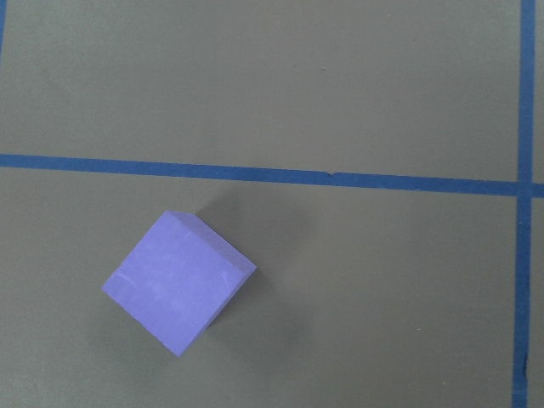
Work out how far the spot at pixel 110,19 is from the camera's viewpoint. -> 30.2 cm.
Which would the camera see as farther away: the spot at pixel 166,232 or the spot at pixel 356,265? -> The spot at pixel 356,265.
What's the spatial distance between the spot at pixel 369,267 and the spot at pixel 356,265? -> 0.9 cm.
